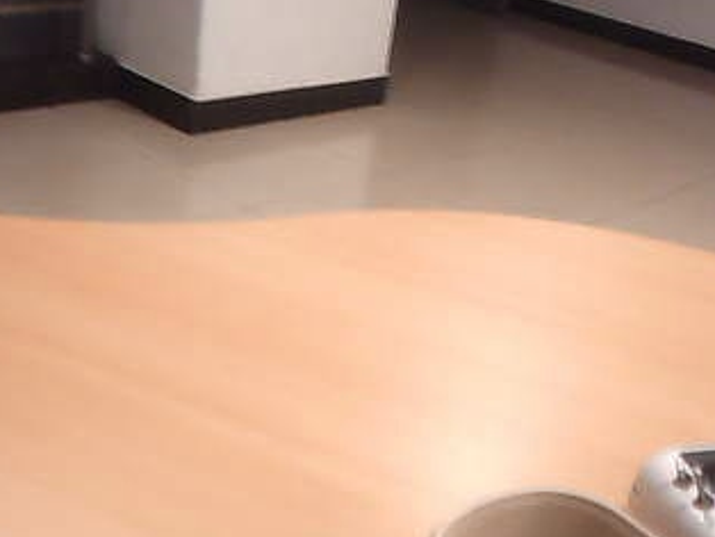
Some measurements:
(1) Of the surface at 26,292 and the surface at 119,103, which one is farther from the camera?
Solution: the surface at 119,103
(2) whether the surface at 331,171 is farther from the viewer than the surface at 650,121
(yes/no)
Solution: no
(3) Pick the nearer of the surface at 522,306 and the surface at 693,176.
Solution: the surface at 522,306
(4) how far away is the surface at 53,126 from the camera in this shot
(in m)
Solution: 3.10 metres
